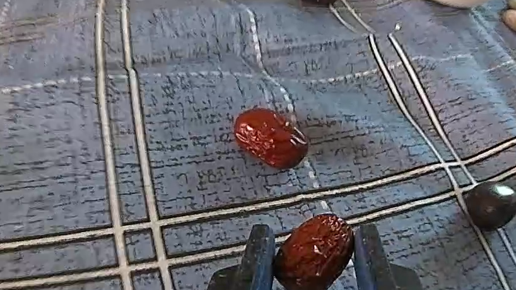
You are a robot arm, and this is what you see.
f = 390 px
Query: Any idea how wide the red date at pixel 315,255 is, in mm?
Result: 20 mm
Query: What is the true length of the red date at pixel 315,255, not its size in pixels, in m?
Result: 0.029 m
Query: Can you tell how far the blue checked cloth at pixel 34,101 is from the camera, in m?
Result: 0.134 m
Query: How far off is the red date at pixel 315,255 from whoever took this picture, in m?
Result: 0.115 m
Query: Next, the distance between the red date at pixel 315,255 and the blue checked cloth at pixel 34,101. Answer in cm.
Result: 13.1 cm
